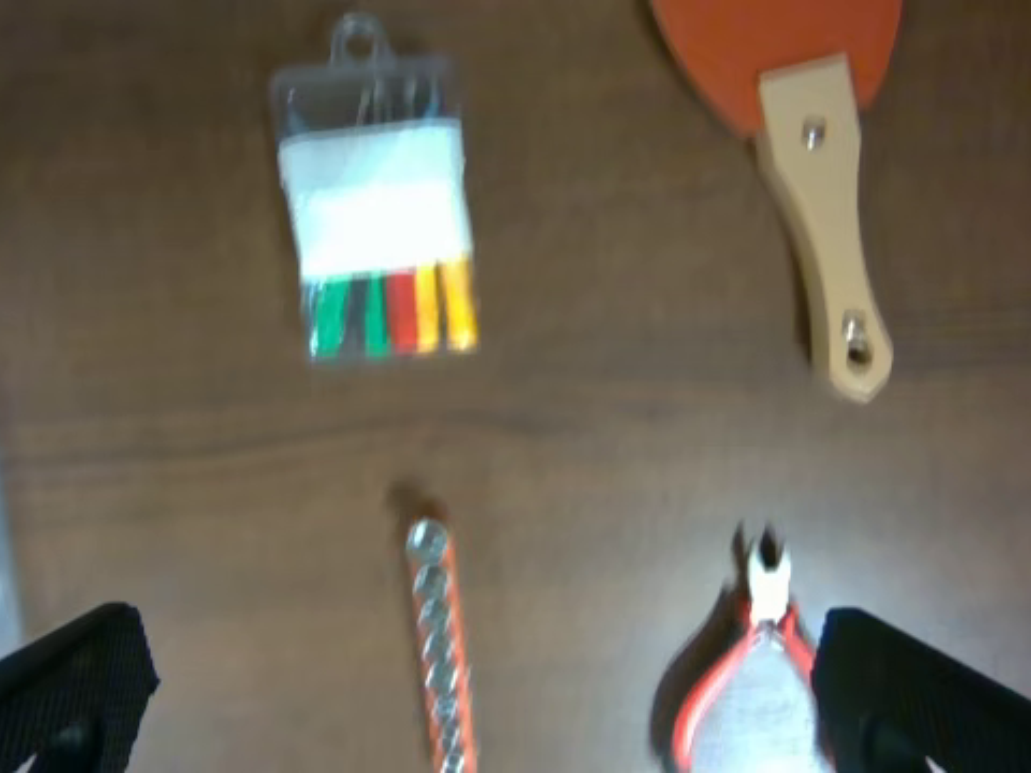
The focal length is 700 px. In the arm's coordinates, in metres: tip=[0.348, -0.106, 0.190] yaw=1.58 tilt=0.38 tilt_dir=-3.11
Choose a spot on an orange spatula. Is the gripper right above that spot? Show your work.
Orange spatula: pixel (785, 56)
Where the gripper would land: (482, 444)
Error right in the picture ≈ 0.117 m
Error up in the picture ≈ 0.154 m
Picture right, in the arm's axes = (cos(yaw), sin(yaw)) = (cos(1.58), sin(1.58)) = (-0.009, 1.000)
Picture up, in the arm's axes = (-sin(yaw), cos(yaw)) = (-1.000, -0.009)
Move = error right * picture right + error up * picture up = 0.117 * (-0.009, 1.000) + 0.154 * (-1.000, -0.009) = (-0.155, 0.116) m
New position = tip + move = (0.348, -0.106) + (-0.155, 0.116) = (0.193, 0.010) m
Length of the move = sqrt((-0.155)^2 + 0.116^2) = 0.194 m
Lined up (within 0.02 m)? 0.194 >= 0.02, so no
